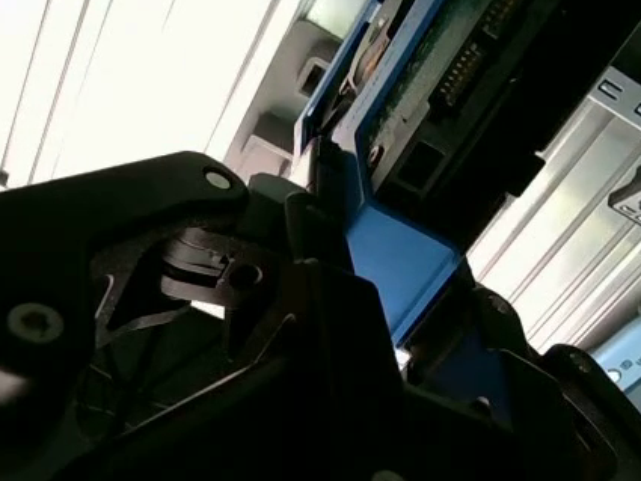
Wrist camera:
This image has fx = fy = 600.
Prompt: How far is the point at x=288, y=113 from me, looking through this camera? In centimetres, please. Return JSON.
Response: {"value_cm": 45.1}

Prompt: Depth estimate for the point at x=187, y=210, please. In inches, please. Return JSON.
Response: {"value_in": 3.9}

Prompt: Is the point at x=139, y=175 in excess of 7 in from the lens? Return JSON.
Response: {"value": false}

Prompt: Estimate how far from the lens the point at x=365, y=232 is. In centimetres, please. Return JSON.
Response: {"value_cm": 12.6}

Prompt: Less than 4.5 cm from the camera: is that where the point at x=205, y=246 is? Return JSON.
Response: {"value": false}

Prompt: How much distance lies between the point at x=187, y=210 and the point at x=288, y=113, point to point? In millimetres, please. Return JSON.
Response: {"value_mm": 363}

